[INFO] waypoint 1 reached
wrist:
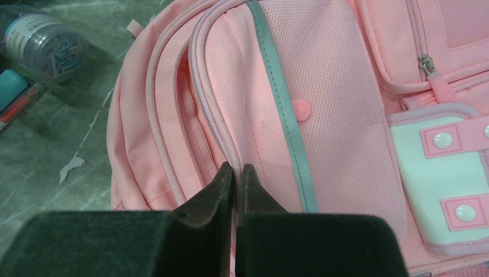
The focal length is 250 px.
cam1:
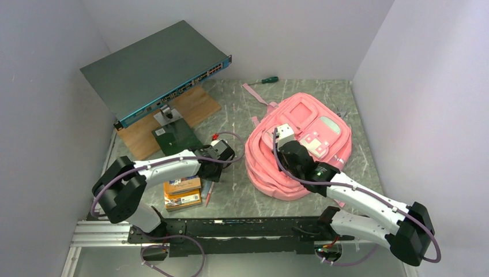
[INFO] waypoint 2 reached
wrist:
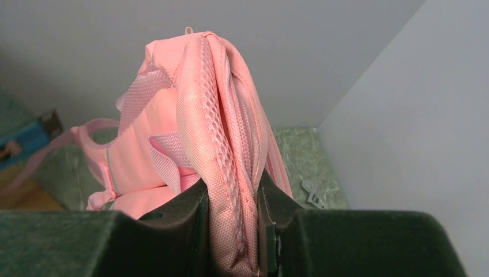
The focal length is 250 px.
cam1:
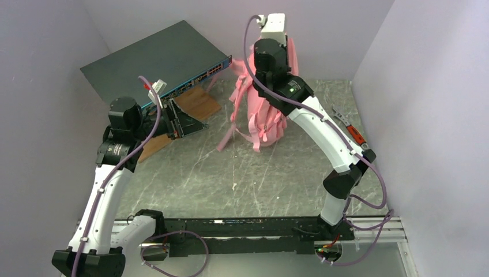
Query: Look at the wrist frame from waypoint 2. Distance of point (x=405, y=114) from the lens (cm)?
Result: 55.1 cm from the camera.
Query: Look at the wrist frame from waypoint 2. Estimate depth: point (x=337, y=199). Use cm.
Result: It's 70.3 cm away.
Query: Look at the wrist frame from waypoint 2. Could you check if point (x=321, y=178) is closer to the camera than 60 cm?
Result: no
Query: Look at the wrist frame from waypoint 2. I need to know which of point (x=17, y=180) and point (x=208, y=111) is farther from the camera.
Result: Point (x=17, y=180), by depth.
